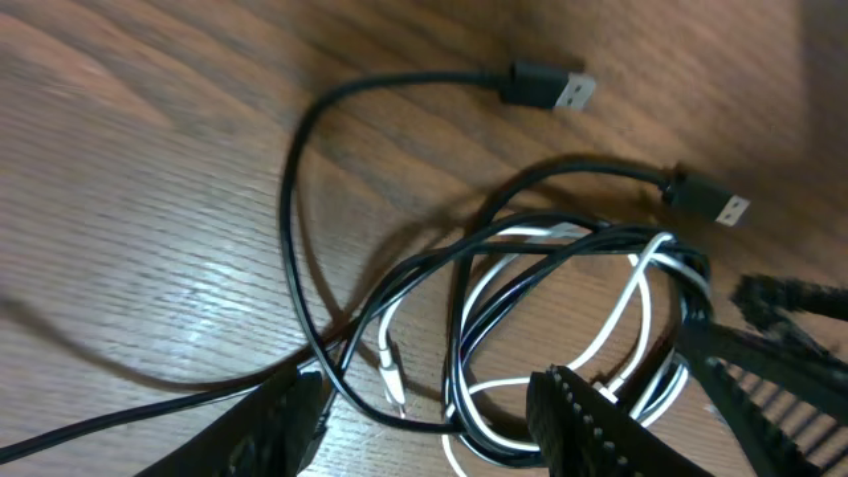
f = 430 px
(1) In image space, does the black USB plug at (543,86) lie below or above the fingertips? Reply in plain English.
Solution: The black USB plug at (543,86) appears above the fingertips in the image.
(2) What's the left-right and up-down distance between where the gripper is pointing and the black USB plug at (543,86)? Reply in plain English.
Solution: Along its own axes, the gripper should go toward the black USB plug at (543,86) by 4.4 centimetres right and 5.3 centimetres up.
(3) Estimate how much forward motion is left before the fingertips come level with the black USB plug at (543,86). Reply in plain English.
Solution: Moving straight along its axis, the tool tip reaches the level of the black USB plug at (543,86) after 9.9 centimetres.
